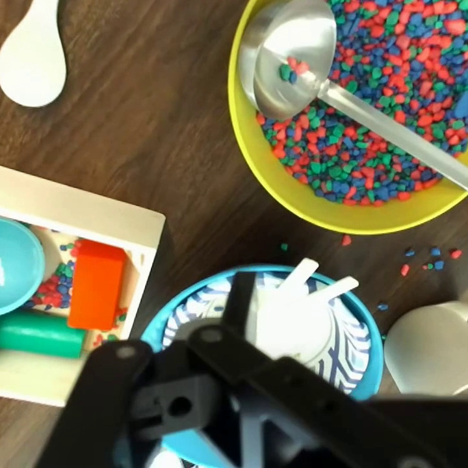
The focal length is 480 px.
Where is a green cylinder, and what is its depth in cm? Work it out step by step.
Pixel: (26, 330)
Opposite edges: (34, 352), (39, 312)
Span in the image = sqrt((39 - 34)^2 + (352 - 312)^2) = 40 px
Real span: about 2.8 cm
Distance = focal length * real span / span in the image = 480 * 2.8 / 40 = 33.6 cm
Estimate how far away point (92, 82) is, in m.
0.30
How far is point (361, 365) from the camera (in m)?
0.35
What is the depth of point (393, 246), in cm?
38.2
